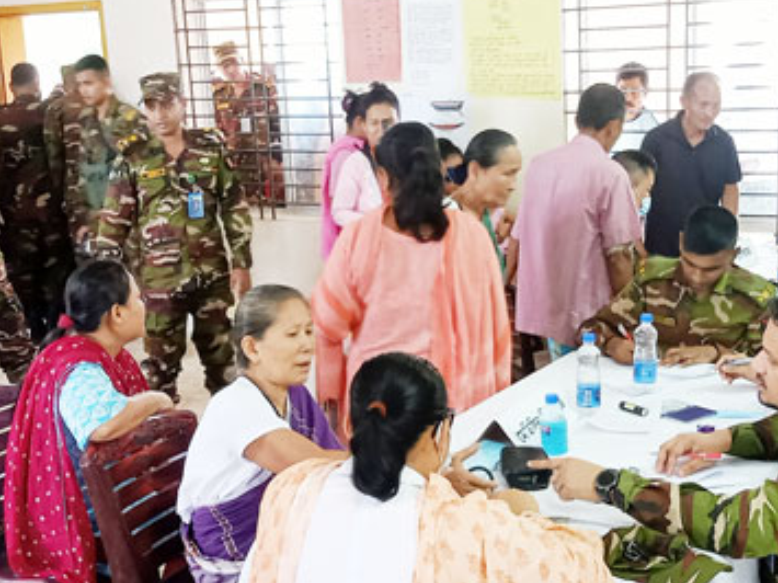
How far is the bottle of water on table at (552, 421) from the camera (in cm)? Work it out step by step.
Opposite edges: (551, 392), (556, 456)
True size ≈ 15.3 cm
Size in pixels = √((556 - 551)² + (456 - 392)²) = 64 px
Focal length ≈ 1090 px
Depth = focal length · true size / size in pixels = 1090 · 15.3 / 64 = 260.6 cm
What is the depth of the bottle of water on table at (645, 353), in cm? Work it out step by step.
Opposite edges: (645, 312), (645, 385)
True size ≈ 21.0 cm
Size in pixels = 385 - 312 = 73 px
Depth = focal length · true size / size in pixels = 1090 · 21.0 / 73 = 313.6 cm
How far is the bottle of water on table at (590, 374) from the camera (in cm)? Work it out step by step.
Opposite edges: (589, 330), (589, 409)
True size ≈ 21.2 cm
Size in pixels = 409 - 330 = 79 px
Depth = focal length · true size / size in pixels = 1090 · 21.2 / 79 = 292.5 cm
